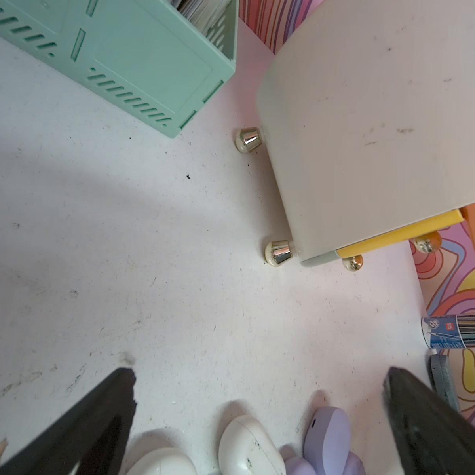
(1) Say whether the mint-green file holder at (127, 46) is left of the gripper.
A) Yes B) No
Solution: A
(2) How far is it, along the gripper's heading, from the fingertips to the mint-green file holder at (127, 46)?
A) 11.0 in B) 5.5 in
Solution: B
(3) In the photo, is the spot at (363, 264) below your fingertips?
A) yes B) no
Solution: B
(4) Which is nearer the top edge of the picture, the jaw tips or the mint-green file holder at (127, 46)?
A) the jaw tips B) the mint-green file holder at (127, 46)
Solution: B
